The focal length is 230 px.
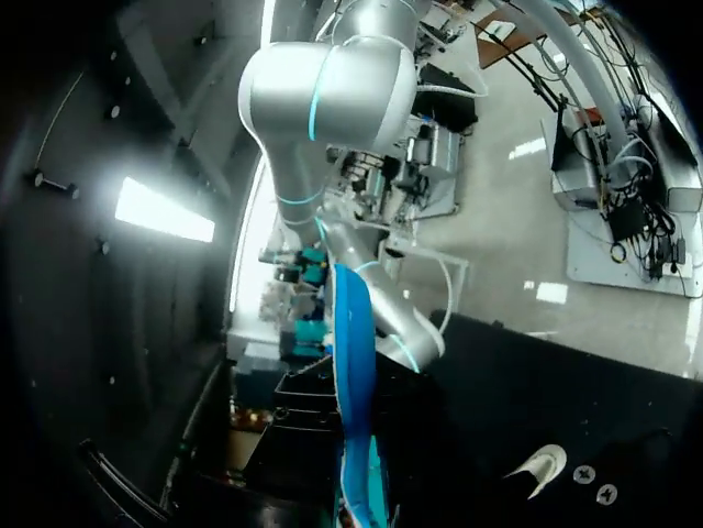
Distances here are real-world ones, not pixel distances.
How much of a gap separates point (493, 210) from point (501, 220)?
0.359 ft

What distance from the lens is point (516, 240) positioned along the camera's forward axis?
1.131 m

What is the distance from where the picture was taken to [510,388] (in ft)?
1.221

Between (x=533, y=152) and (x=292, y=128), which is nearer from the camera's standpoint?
(x=292, y=128)

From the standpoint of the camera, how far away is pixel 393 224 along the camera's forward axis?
8.990 feet

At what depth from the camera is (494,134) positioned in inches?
51.79

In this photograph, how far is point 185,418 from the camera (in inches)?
91.00

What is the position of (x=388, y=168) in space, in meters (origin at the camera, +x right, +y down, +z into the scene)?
(0.298, -1.009, 2.144)

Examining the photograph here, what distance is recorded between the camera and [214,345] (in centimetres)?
454.1

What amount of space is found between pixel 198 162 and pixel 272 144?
3.289 metres

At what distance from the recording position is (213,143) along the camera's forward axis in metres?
2.919

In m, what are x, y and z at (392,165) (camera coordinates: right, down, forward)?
(0.343, -1.047, 2.139)

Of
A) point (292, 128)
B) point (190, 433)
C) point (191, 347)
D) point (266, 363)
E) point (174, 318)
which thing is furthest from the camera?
point (191, 347)

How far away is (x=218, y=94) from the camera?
226.5cm

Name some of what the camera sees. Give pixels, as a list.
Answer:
- insole [354,374]

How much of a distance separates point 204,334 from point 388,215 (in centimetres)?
475.4

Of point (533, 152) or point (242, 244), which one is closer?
point (533, 152)

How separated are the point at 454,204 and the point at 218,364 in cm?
538.4
